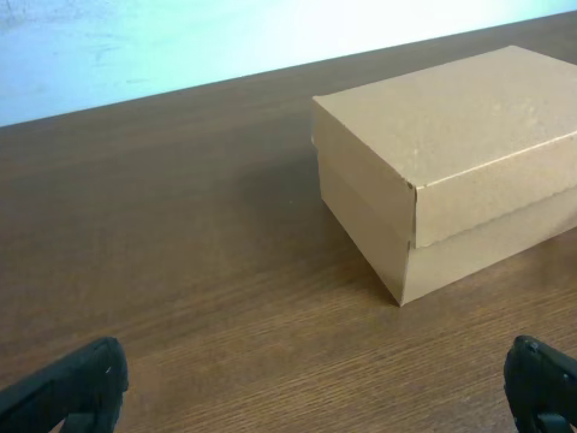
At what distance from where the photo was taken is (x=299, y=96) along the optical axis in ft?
1.723

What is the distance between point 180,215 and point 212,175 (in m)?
0.064

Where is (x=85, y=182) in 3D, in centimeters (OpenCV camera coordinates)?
(-21.6, -3.7, 43.6)

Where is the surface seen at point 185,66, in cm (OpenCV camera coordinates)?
(-14.6, -21.5, 57.3)

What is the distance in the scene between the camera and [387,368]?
23.7cm

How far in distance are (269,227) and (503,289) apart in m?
0.191

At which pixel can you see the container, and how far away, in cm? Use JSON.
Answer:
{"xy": [486, 158], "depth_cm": 20.6}

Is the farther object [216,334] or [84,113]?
[84,113]

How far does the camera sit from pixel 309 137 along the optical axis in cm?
44.7

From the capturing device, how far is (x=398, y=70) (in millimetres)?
550

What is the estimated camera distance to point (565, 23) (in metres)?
0.617

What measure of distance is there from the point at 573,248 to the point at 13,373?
41.0 centimetres

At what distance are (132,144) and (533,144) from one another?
0.427 meters

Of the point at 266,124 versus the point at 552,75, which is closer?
the point at 552,75

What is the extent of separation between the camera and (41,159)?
19.12 inches

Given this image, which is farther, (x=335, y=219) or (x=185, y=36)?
(x=185, y=36)

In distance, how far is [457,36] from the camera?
0.622 meters

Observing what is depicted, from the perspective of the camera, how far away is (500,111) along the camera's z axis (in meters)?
0.241
